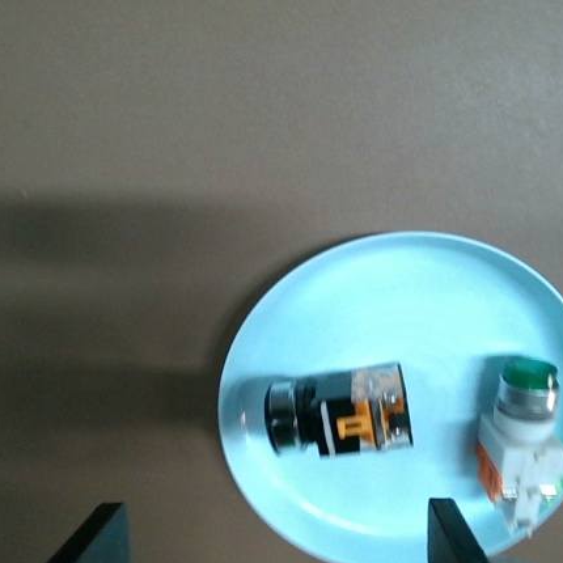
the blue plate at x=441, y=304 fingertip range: 12.9cm
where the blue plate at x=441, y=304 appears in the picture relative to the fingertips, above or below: above
